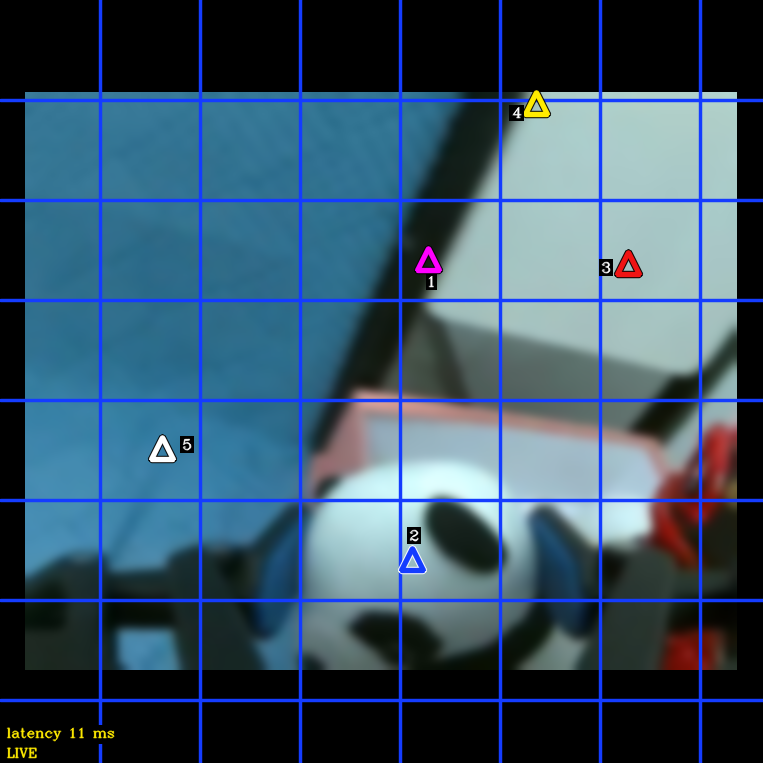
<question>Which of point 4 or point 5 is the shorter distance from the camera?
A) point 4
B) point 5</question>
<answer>A)</answer>
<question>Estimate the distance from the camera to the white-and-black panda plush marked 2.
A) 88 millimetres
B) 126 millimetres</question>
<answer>B)</answer>
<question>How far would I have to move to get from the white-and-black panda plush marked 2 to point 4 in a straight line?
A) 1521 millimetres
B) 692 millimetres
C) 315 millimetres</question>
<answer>C)</answer>
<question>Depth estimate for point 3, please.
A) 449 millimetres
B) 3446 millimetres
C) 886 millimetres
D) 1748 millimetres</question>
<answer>A)</answer>
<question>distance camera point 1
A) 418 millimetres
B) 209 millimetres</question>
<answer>A)</answer>
